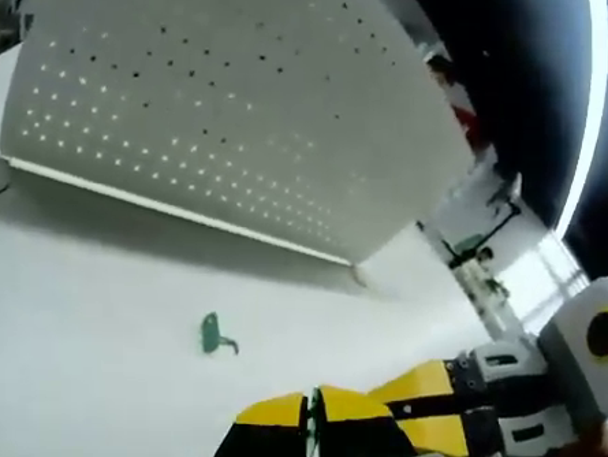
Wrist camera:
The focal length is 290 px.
The range from the camera to the surface at <150, 115> is 26 cm.
Of the surface at <105, 256> and the surface at <513, 207>, the lower depth value goes to the surface at <105, 256>.
The distance from the camera to the surface at <74, 177> is 27 cm.
